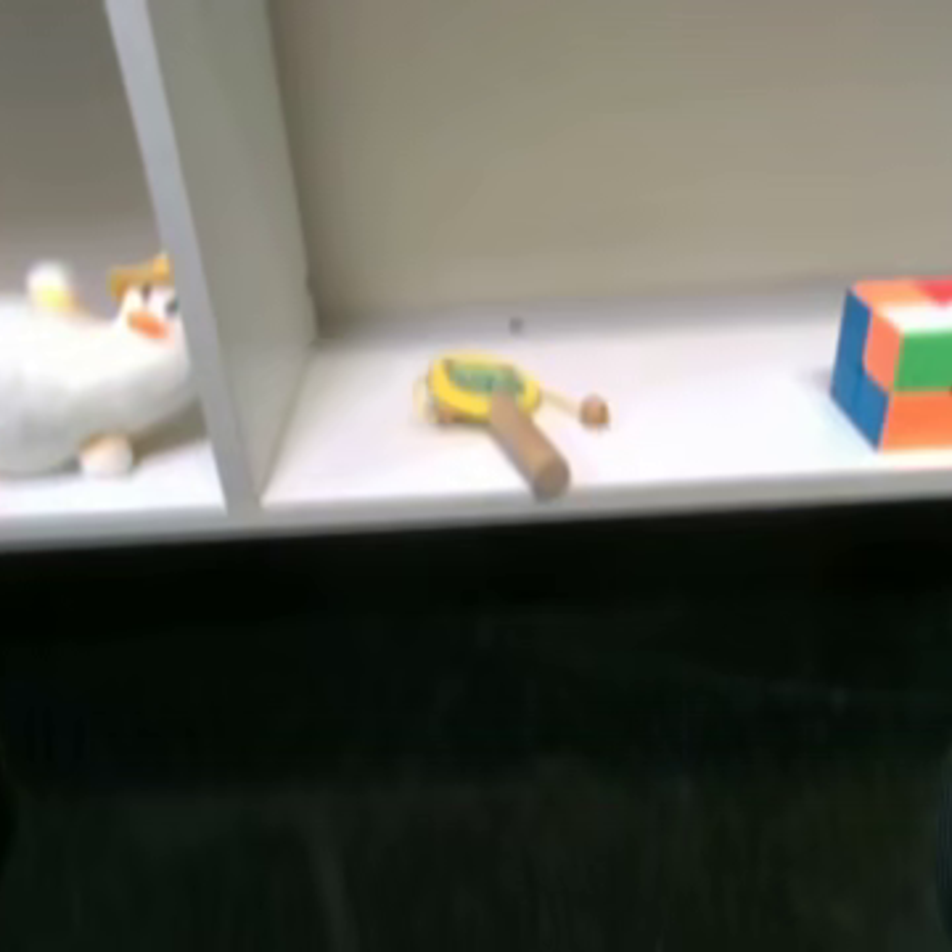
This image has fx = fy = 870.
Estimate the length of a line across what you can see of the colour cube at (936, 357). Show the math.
Physical span: about 6.8 cm
Opposite edges: (936, 278), (936, 445)
Apparent span = 445 - 278 = 167 px
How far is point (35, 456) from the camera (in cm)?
36.2
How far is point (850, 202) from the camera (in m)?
0.47
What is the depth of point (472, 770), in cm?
33.5
